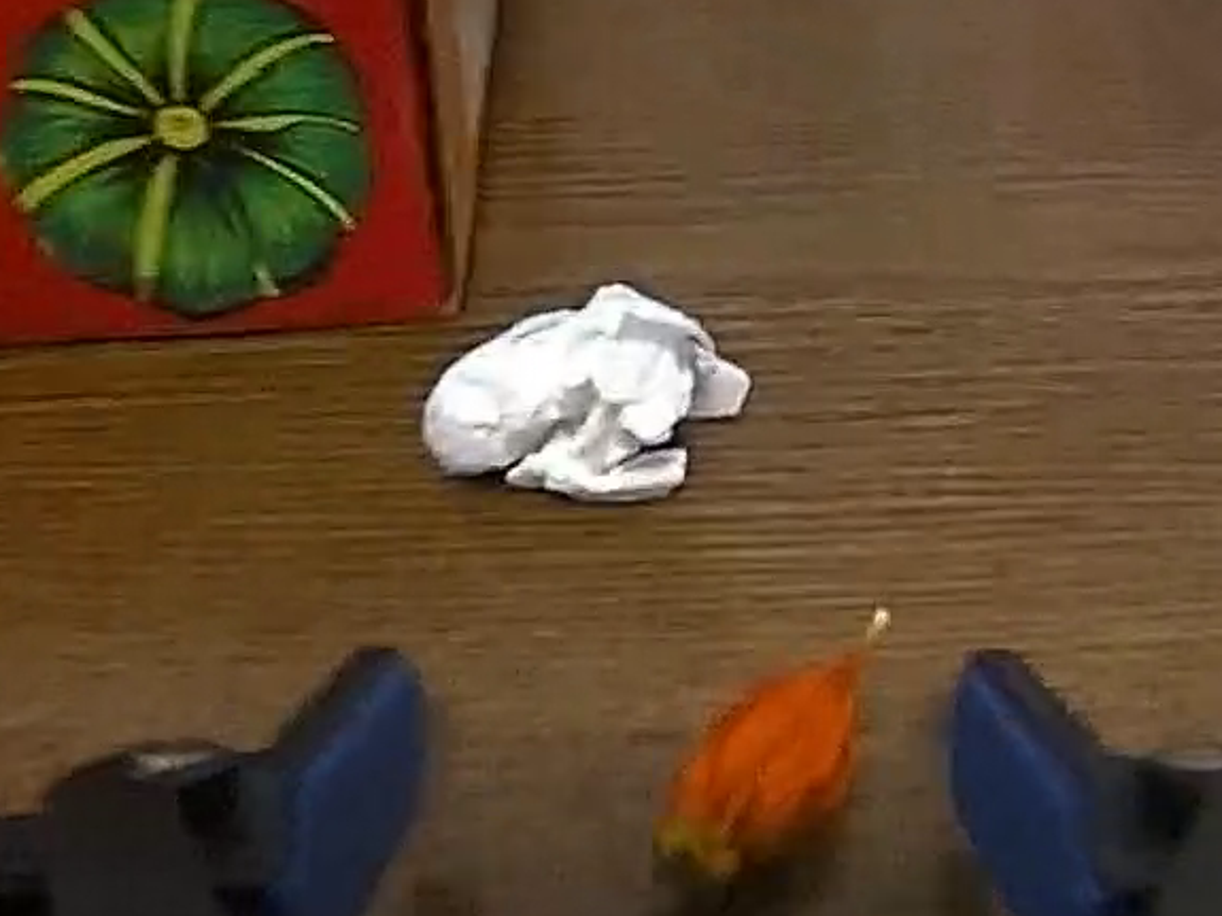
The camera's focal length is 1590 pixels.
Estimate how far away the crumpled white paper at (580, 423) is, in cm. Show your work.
Real size ≈ 2.8 cm
Edge pixels: (566, 497), (606, 288)
Size in the image = √((606 - 566)² + (497 - 288)²) = 213 px
Distance = focal length · real size / size in the image = 1590 · 2.8 / 213 = 20.9 cm
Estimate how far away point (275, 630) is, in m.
0.199
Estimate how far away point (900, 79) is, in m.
0.310
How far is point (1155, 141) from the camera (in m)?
0.287
